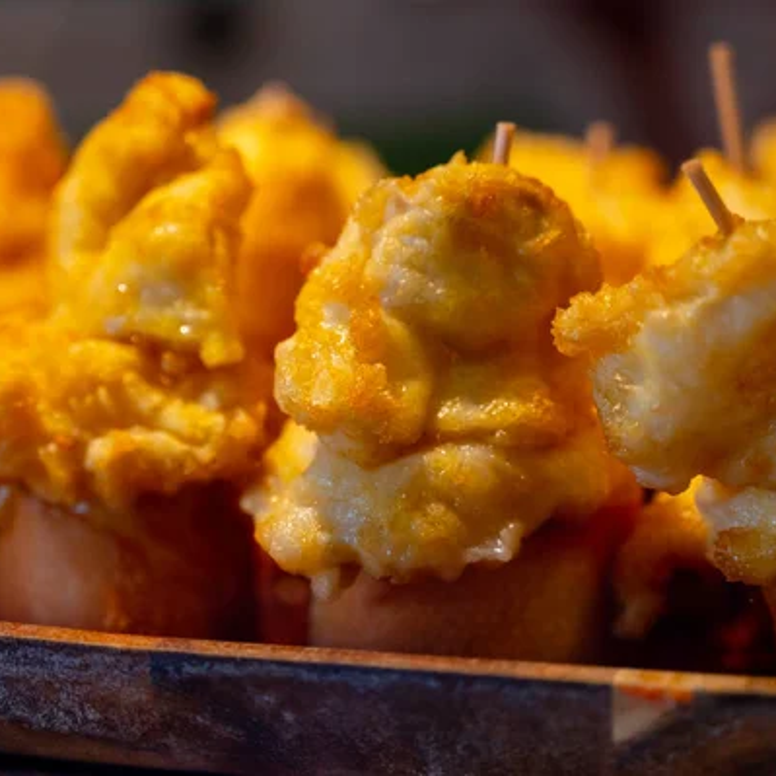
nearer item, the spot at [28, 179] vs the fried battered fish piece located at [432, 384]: fried battered fish piece located at [432, 384]
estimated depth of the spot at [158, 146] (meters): 0.30
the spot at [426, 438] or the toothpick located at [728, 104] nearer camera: spot at [426, 438]
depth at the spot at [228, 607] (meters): 0.30
